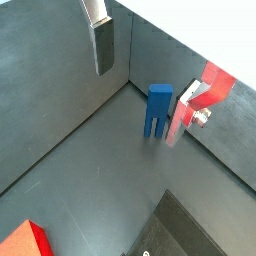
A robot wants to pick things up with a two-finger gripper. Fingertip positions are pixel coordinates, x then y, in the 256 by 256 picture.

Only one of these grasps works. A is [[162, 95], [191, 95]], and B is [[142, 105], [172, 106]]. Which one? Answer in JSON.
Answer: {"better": "B", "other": "slips"}

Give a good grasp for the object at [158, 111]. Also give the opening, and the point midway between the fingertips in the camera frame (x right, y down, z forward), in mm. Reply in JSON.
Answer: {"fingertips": [[136, 101], [179, 107]], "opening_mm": 78, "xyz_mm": [60, -34, 286]}

